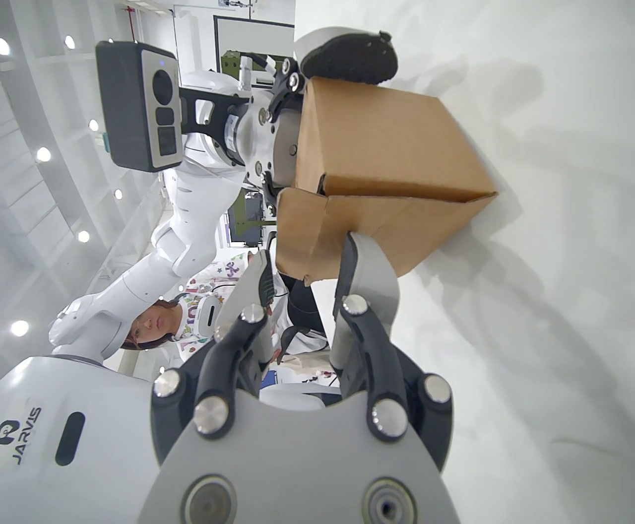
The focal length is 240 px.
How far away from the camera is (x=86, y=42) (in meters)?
3.407

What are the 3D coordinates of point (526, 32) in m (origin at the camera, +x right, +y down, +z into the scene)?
(0.091, -0.092, 0.089)

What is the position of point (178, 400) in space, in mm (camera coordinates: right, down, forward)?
(-36, 41, 61)

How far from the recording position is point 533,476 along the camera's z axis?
0.315 ft

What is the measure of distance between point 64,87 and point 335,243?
5.643 meters

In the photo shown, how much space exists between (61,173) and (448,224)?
18.364 ft

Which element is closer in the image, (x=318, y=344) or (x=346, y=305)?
(x=346, y=305)

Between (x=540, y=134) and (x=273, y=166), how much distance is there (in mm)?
149

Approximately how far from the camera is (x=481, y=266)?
0.124m

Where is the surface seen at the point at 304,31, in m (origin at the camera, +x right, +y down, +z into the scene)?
(-0.015, -0.366, 0.383)

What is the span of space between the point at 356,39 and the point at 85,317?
0.636 metres

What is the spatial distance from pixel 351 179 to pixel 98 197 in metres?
5.868

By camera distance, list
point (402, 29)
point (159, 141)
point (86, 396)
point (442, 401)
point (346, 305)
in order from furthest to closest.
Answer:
point (86, 396) > point (402, 29) > point (159, 141) > point (346, 305) > point (442, 401)

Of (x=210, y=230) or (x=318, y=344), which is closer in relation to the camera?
(x=210, y=230)

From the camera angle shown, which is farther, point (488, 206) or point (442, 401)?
point (488, 206)

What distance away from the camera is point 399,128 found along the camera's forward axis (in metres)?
0.116

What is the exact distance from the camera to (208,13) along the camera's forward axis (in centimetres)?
372.0

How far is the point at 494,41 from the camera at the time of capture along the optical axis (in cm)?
10.3

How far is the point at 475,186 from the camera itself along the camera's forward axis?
106 mm

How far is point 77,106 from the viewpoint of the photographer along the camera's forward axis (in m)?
3.566

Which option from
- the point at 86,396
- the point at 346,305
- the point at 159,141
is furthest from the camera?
the point at 86,396

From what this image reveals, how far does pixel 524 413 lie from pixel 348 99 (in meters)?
0.178

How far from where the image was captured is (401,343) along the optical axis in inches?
8.14
